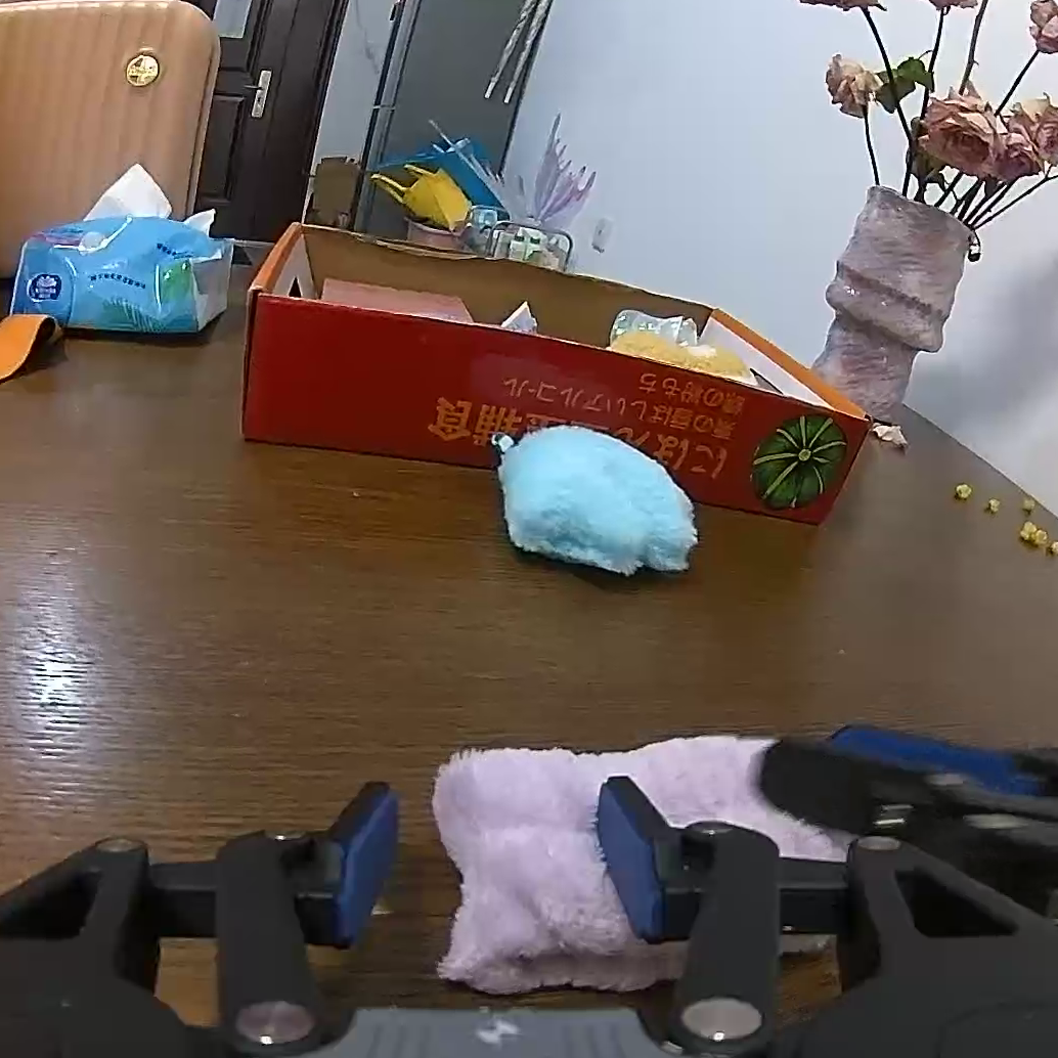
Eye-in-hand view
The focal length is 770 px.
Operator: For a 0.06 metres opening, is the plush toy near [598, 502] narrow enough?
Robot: No.
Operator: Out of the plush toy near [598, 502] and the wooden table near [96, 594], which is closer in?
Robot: wooden table
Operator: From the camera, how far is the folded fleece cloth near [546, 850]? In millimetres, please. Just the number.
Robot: 141
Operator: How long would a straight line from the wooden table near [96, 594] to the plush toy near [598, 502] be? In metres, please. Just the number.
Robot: 0.185
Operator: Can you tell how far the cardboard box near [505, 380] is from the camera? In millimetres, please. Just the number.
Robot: 333
